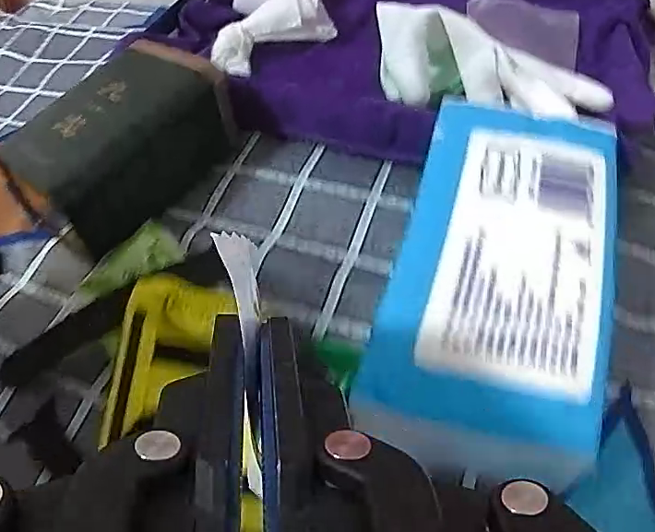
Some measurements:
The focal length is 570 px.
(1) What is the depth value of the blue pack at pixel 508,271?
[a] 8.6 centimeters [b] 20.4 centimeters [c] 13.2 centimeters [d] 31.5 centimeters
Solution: [b] 20.4 centimeters
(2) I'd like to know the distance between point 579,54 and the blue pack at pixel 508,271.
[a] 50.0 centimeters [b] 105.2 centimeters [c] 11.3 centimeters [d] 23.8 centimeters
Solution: [d] 23.8 centimeters
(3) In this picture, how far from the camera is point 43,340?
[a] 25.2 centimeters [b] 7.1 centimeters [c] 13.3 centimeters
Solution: [a] 25.2 centimeters
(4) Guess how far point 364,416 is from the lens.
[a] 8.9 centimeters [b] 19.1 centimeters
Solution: [b] 19.1 centimeters
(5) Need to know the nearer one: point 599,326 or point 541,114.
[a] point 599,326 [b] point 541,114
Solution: [a] point 599,326
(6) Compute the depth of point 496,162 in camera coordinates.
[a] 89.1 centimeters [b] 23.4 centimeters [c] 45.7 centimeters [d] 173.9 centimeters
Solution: [b] 23.4 centimeters
